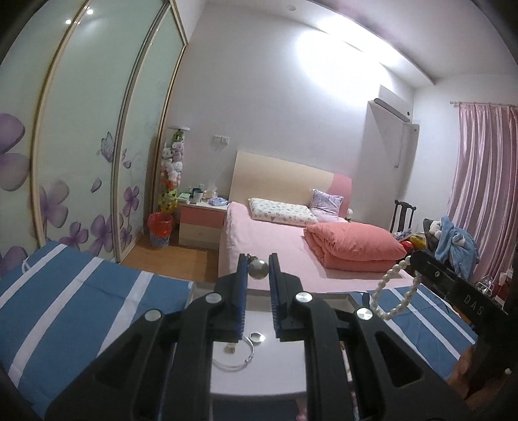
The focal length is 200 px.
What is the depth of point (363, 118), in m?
2.23
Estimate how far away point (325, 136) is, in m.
2.23
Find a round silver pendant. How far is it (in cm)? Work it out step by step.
Position in the image: (258, 269)
Edges: (256, 280), (260, 259)
Apparent size = sqrt((260 - 256)^2 + (280 - 259)^2) = 21 px
True size ≈ 1.4 cm
Distance = focal length * true size / apparent size = 200 * 1.4 / 21 = 13.3 cm
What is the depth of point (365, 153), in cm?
236.8
